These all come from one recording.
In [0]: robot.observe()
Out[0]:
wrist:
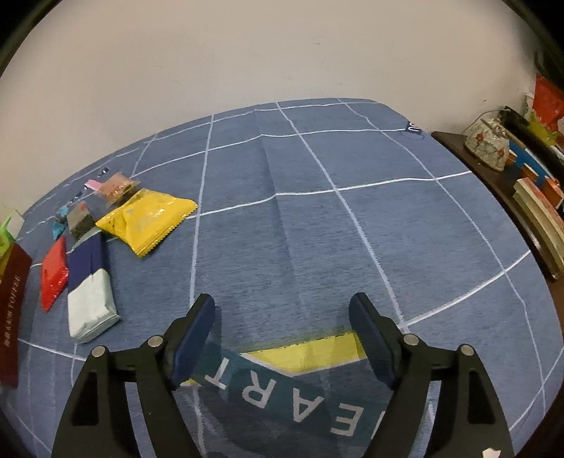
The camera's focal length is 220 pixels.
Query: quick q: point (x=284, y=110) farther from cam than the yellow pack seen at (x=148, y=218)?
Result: Yep
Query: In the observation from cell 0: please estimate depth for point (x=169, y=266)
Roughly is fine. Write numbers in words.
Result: One hundred forty-eight millimetres
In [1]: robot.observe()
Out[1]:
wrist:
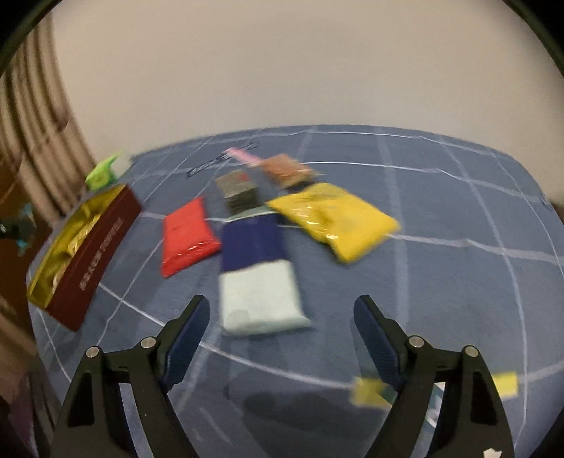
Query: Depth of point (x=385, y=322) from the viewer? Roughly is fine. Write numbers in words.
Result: Eighty-one millimetres
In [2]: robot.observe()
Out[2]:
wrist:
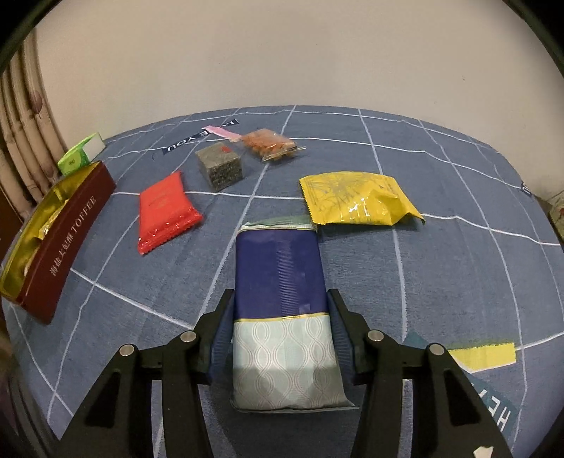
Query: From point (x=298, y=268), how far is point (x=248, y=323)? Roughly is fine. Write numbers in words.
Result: Forty millimetres
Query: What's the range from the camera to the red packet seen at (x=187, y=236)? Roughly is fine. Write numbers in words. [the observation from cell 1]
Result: Two hundred millimetres
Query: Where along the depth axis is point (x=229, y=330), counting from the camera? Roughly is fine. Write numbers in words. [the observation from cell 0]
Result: One hundred sixteen millimetres
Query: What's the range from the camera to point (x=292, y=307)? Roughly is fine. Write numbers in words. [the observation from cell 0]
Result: One hundred twenty-two millimetres
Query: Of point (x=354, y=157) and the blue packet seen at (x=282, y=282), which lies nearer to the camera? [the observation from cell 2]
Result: The blue packet seen at (x=282, y=282)
